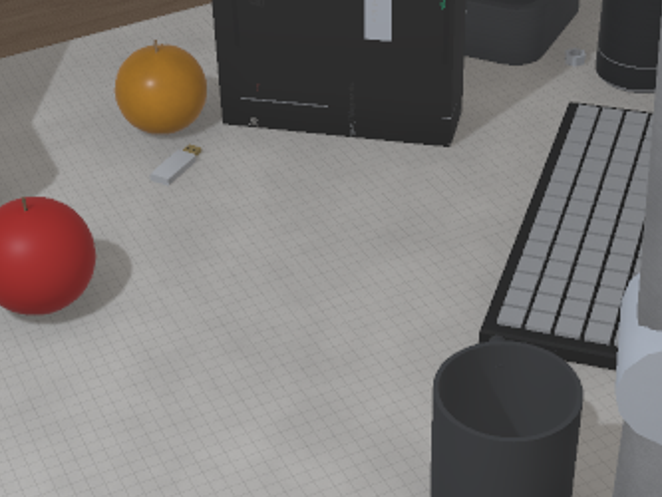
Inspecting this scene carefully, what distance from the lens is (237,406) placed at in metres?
0.889

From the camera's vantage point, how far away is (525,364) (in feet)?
2.574

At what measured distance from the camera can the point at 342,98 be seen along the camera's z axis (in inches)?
44.08

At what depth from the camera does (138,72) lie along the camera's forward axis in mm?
1111

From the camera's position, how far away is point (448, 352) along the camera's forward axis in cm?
92.6

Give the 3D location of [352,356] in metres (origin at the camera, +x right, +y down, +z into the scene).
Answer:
(0.014, 0.072, 0.925)

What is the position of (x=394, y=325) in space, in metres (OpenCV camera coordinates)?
(0.043, 0.052, 0.950)

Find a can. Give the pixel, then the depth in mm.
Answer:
[633,14], 1137 mm

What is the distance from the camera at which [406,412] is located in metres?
0.881

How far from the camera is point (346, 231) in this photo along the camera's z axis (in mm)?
1037

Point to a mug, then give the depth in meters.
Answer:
[503,478], 0.735 meters

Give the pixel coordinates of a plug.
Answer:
(175, 165)

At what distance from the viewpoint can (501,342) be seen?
0.780 meters
